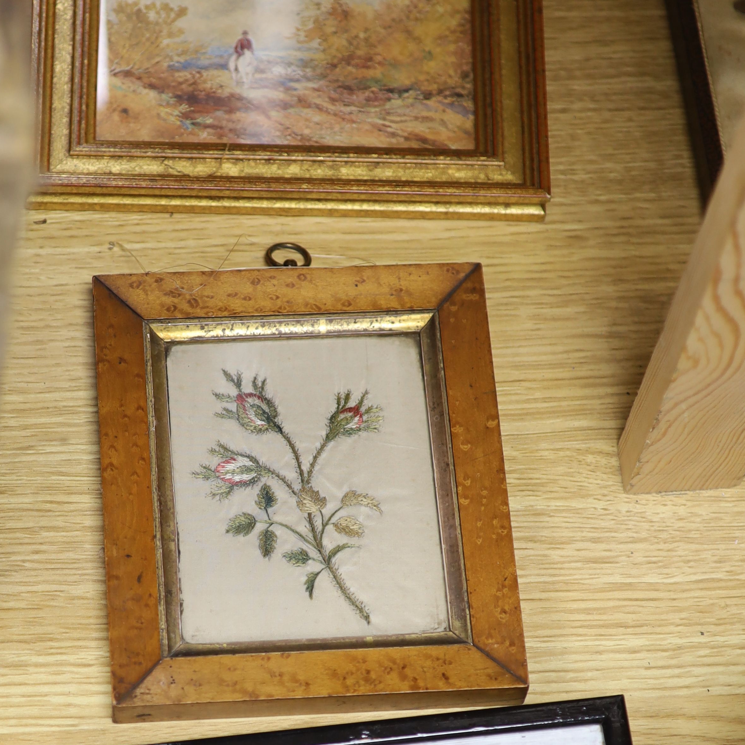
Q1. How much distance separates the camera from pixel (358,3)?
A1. 88.5 centimetres

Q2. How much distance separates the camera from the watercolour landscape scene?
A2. 87.7 centimetres

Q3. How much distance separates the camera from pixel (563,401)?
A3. 83.6 centimetres

